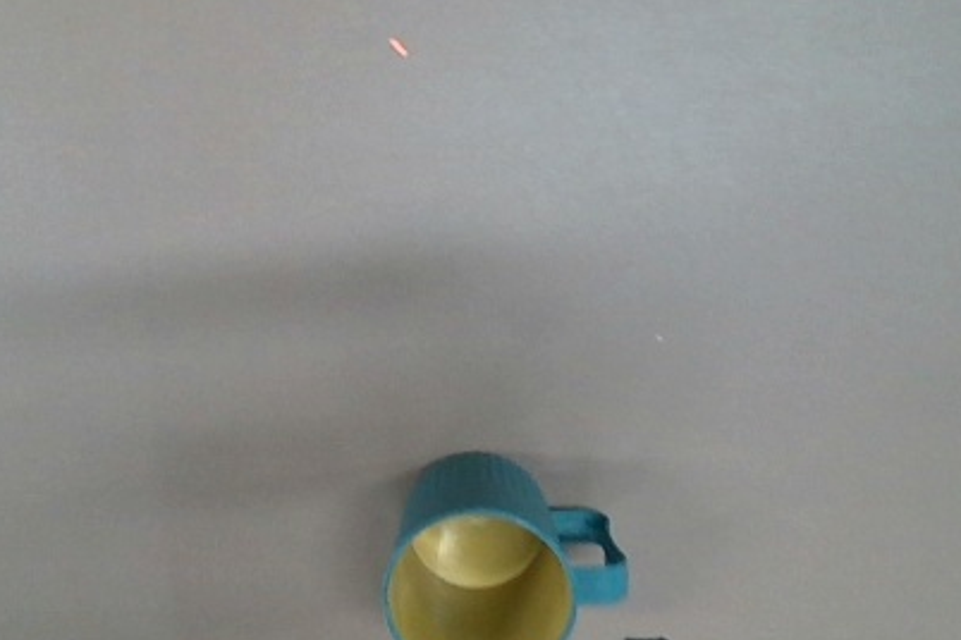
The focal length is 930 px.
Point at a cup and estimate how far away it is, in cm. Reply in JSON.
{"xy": [488, 591], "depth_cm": 47.9}
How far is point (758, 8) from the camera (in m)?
0.44
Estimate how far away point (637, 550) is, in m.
0.48
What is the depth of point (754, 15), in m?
0.44
